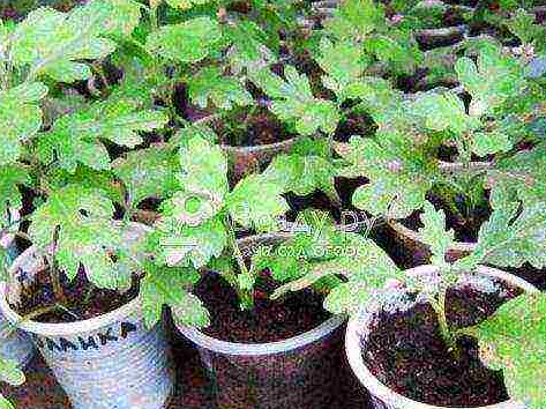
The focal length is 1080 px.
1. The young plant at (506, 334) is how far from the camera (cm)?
38.6cm
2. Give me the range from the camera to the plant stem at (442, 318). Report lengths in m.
0.416m
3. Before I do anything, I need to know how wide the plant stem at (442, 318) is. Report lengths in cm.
0.4cm
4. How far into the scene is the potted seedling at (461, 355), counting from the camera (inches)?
16.8in
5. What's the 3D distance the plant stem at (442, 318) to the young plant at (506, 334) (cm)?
3.4cm
